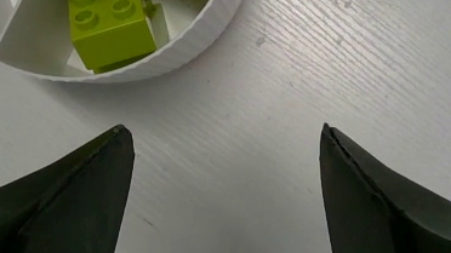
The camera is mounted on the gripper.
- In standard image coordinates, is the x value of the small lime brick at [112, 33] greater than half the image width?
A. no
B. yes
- A
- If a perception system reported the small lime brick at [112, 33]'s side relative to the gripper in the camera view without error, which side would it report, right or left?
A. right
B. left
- B
